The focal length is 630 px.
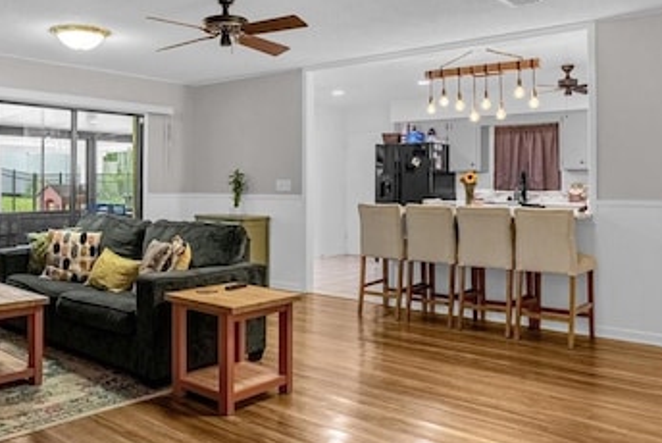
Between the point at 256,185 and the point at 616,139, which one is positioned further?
the point at 256,185

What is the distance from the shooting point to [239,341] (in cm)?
383

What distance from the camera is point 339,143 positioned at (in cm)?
1111

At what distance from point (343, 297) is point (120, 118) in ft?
11.3

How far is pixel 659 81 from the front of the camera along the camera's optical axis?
16.3 ft

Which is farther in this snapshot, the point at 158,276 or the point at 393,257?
the point at 393,257

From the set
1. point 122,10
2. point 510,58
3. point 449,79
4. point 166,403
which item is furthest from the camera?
point 449,79

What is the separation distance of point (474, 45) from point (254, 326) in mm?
3346

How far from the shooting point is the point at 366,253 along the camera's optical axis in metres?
6.04

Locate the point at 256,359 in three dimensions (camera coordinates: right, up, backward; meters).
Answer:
(-0.51, -0.91, -4.27)

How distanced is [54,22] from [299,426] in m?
3.66

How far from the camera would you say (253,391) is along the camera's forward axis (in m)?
3.46

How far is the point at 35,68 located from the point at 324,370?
14.7 feet

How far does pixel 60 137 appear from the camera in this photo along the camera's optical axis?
22.2 feet

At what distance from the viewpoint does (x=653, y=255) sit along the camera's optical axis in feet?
16.7

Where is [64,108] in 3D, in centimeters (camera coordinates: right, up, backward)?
(-300, 126, -672)

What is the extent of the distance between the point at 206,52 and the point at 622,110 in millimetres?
3694

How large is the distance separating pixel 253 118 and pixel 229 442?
4964mm

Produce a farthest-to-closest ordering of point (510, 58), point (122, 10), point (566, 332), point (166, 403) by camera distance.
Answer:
point (510, 58) > point (566, 332) > point (122, 10) > point (166, 403)

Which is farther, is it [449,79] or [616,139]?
[449,79]

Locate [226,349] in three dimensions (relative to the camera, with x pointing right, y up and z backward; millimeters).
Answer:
(-552, -658, -3280)

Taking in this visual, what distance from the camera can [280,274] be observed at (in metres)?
7.24

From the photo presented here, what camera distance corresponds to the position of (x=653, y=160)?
5.04m
